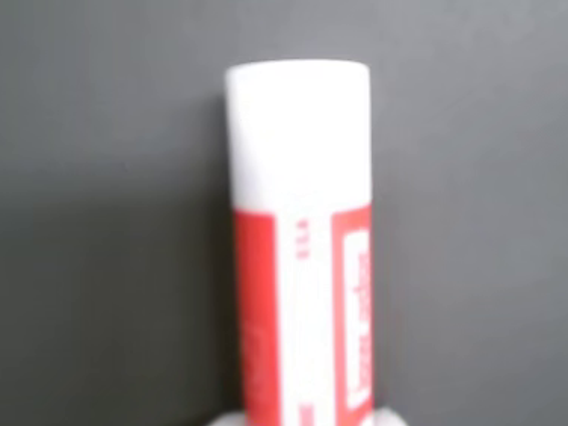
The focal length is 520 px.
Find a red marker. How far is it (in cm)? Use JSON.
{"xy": [298, 114], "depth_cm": 5.8}
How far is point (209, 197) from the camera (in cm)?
8.1
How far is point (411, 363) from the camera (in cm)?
8.5
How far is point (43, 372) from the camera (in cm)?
8.3
